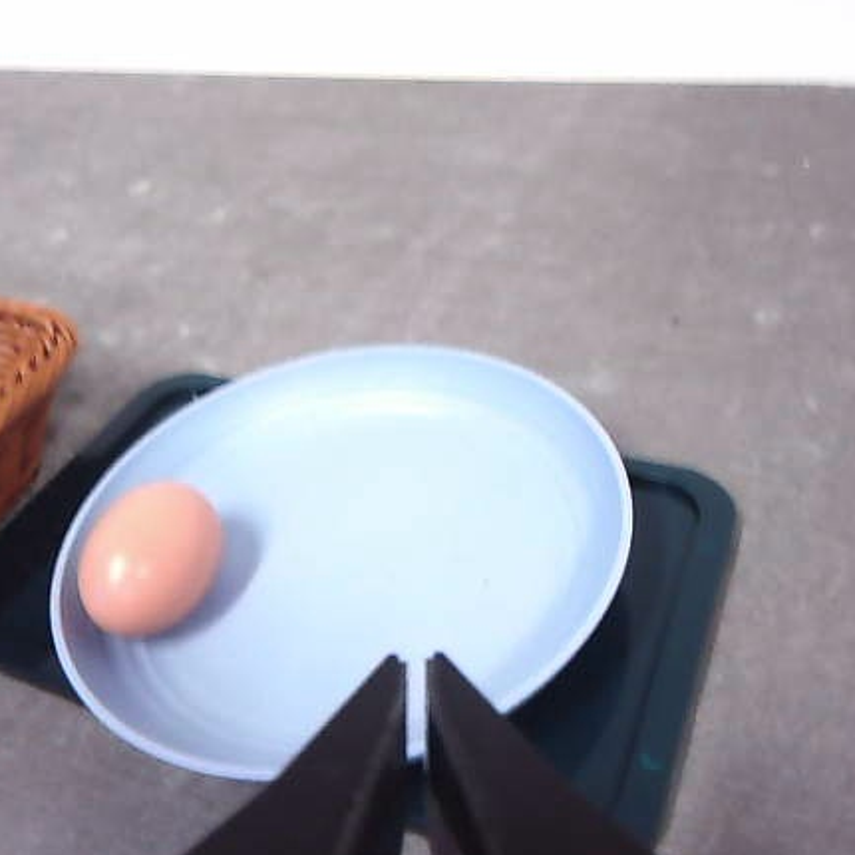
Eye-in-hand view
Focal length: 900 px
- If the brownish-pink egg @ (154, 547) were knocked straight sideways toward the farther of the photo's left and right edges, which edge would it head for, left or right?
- right
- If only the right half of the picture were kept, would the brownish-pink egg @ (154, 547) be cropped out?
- yes
